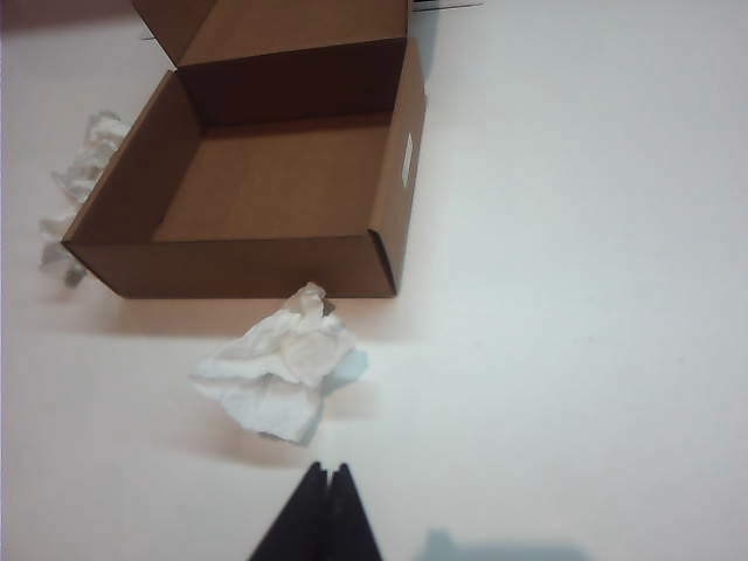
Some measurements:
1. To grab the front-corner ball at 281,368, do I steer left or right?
left
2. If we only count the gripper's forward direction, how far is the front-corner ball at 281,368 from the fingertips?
16 centimetres
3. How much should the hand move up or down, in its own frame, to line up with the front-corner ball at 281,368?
11 centimetres down
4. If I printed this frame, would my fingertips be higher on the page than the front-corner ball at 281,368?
no
